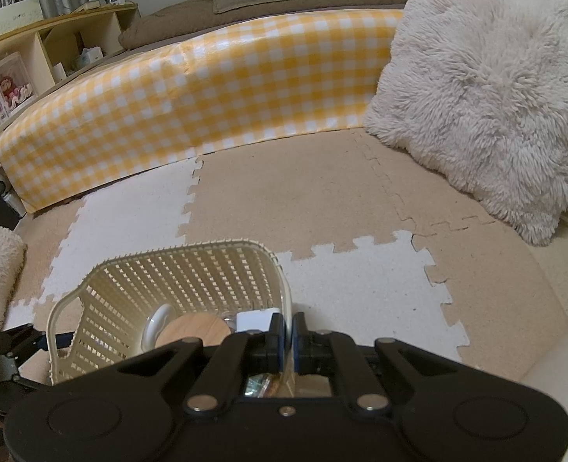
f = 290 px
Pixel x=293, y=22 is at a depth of 37.7 centimeters.
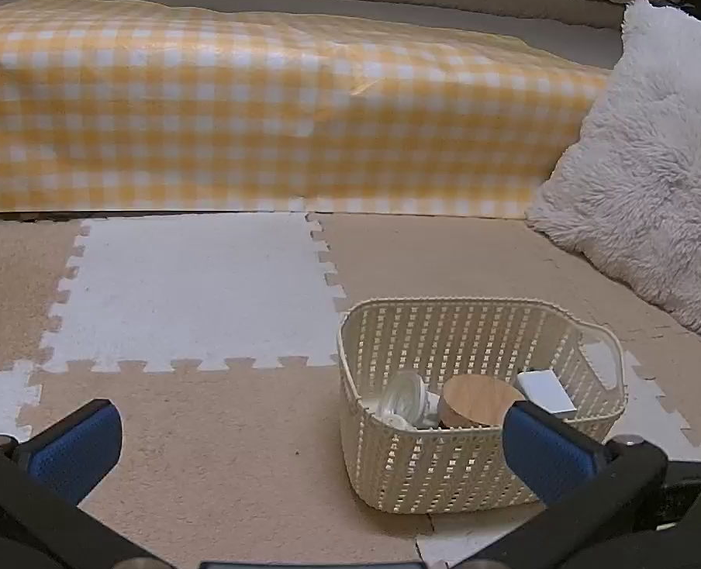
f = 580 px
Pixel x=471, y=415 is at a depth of 39.4 centimeters.
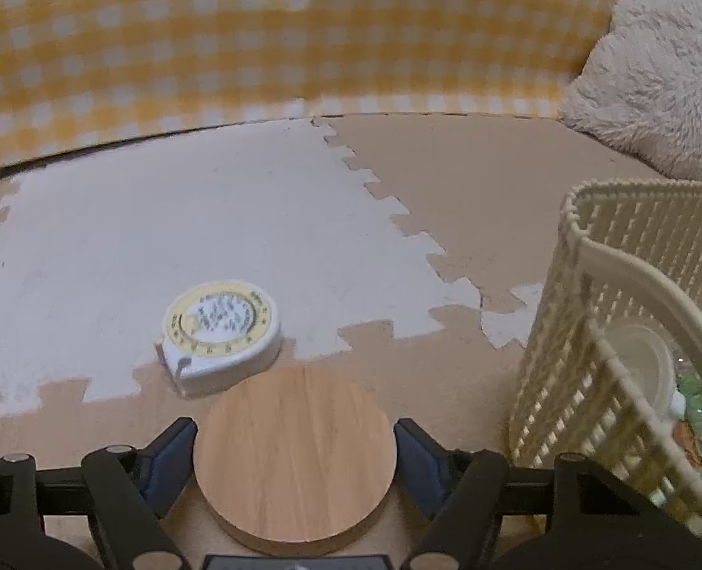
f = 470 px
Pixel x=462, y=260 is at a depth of 26.7 centimeters.
